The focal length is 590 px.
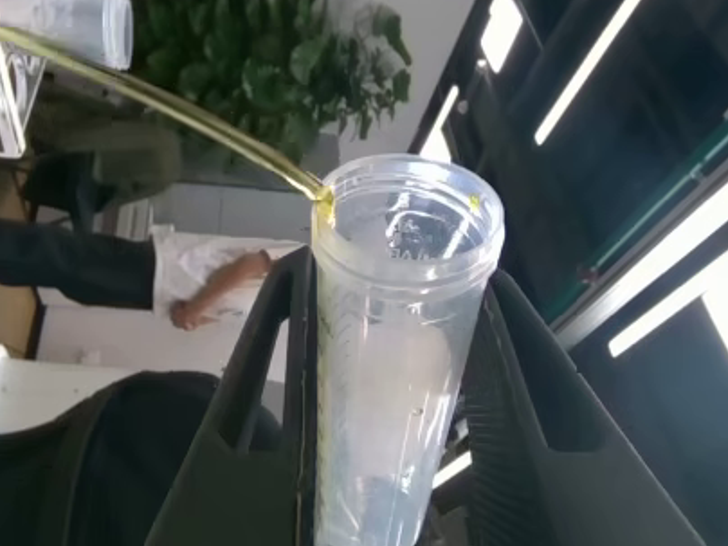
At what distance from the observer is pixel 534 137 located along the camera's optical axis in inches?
151.88

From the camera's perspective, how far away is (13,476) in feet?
2.322

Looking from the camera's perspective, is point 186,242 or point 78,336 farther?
point 78,336

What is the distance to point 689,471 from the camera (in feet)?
9.543

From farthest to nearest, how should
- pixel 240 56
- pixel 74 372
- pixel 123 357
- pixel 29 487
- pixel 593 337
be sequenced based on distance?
pixel 593 337, pixel 123 357, pixel 240 56, pixel 74 372, pixel 29 487

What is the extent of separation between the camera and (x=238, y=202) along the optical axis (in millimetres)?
3365

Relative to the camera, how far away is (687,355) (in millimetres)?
2927

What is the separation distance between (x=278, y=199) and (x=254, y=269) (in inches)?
52.06

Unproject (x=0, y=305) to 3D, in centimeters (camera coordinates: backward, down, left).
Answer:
(-259.7, 14.7, 166.3)

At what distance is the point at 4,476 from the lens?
0.716 m

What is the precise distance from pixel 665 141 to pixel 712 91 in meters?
0.308

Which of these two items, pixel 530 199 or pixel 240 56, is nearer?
pixel 240 56

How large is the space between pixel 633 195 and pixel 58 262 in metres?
2.821

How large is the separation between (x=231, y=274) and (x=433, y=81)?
6.781 ft

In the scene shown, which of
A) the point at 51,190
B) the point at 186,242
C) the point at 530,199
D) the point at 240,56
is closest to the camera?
the point at 186,242

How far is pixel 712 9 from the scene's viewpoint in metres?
2.797

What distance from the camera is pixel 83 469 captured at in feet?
2.122

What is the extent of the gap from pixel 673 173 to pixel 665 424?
1286 millimetres

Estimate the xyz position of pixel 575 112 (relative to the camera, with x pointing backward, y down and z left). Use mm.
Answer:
(-3568, -951, -1256)

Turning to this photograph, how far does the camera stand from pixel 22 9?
0.795 feet

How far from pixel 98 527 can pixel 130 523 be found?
0.034m

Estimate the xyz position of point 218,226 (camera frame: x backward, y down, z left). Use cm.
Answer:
(-341.0, -27.2, 85.0)

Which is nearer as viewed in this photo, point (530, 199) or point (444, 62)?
point (444, 62)
